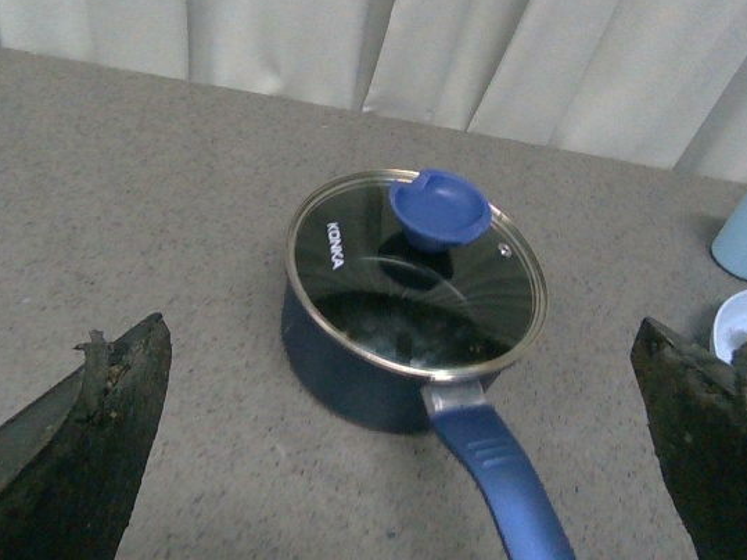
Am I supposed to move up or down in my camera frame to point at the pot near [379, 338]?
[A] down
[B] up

A

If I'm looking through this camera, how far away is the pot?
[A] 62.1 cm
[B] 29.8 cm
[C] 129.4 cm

B

